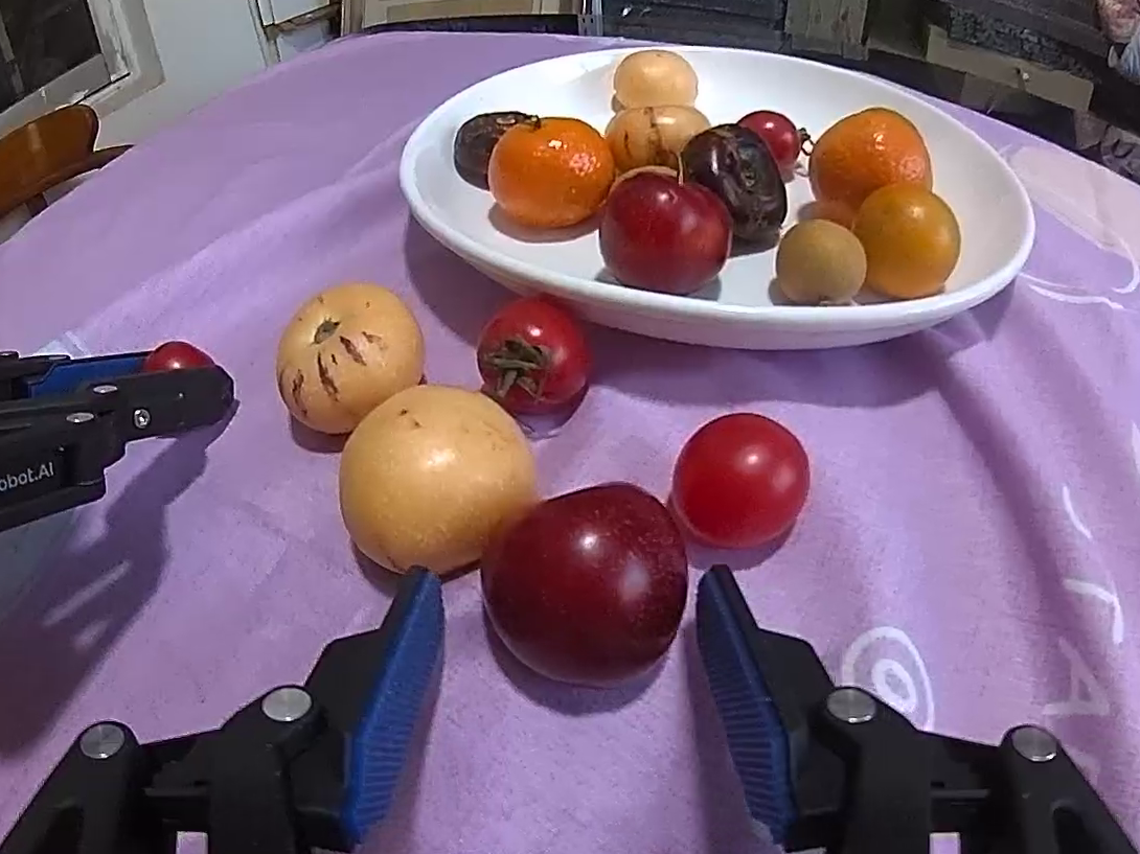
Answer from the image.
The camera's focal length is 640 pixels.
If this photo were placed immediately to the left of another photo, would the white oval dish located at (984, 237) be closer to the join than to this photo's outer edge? Yes.
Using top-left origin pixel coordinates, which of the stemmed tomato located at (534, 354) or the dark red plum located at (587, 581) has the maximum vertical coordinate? The dark red plum.
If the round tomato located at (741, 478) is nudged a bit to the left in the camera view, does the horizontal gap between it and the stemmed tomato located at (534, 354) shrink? Yes.
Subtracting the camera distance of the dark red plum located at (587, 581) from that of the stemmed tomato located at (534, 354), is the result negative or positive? Positive.
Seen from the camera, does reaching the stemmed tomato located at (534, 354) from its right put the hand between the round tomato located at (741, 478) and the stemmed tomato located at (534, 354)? Yes.
